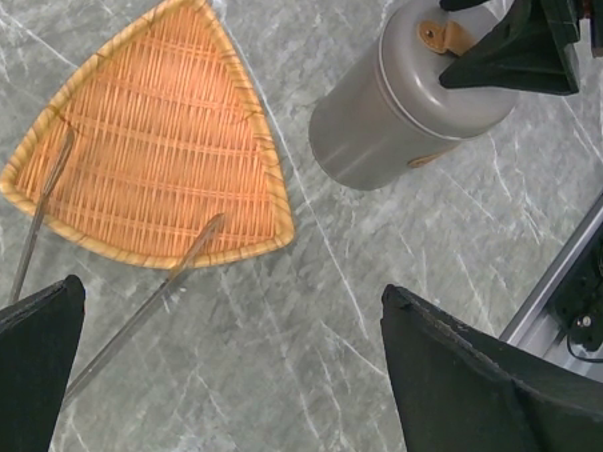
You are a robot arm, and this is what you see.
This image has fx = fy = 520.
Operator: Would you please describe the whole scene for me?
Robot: A three-sided woven tray with an orange-brown centre and a lighter rim lies on a grey, marble-patterned surface, with two thin metal rods reaching over it. Near the top right, a black gripper is at the end of a grey cylindrical container with brown fittings. Large dark shapes, probably parts of the camera's own gripper, fill the lower corners.
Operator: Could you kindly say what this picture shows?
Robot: The picture shows a woven three-sided tray and a grey cylindrical container on a grey marble-patterned surface, with black gripper parts and thin metal rods around them.
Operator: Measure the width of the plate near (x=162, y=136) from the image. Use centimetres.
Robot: 20.1 cm
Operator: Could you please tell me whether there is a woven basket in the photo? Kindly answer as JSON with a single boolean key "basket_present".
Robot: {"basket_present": true}
